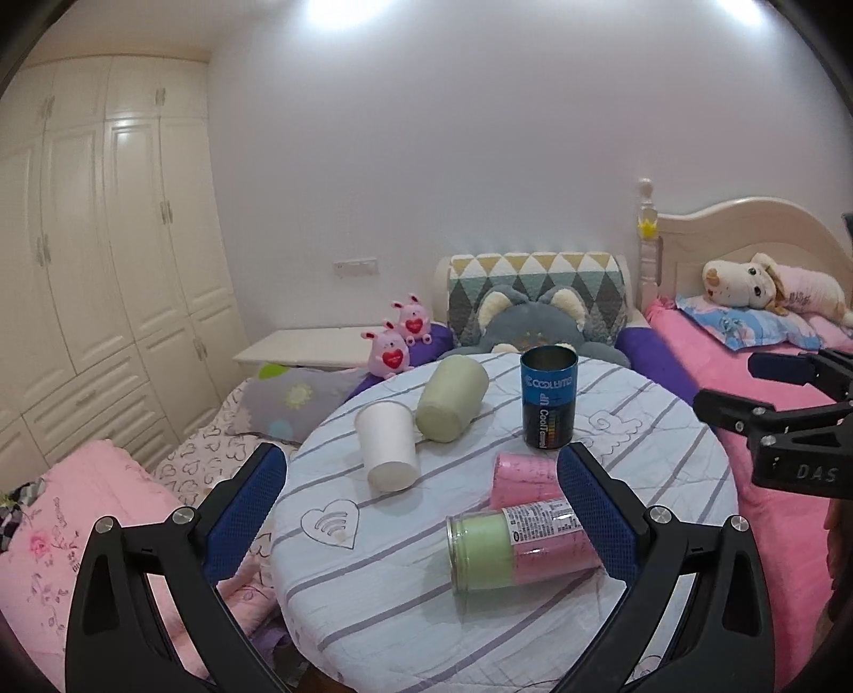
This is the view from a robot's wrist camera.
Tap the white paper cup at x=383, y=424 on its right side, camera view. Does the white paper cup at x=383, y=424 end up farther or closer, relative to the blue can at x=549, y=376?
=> farther
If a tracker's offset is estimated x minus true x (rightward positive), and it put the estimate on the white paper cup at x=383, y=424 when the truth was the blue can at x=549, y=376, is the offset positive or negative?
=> negative
